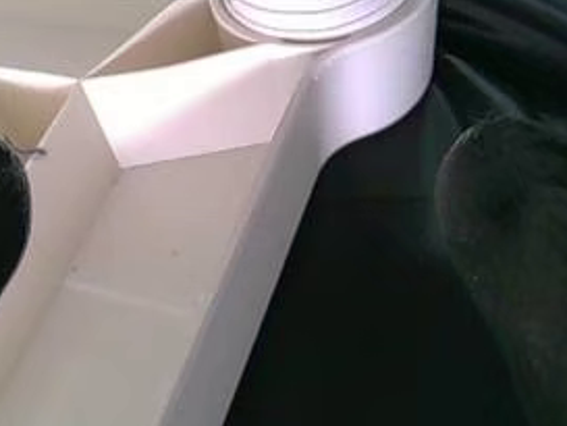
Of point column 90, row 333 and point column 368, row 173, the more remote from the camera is point column 368, row 173.
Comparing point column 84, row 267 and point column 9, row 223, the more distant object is point column 84, row 267.
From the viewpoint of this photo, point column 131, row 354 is 18.8 cm away.
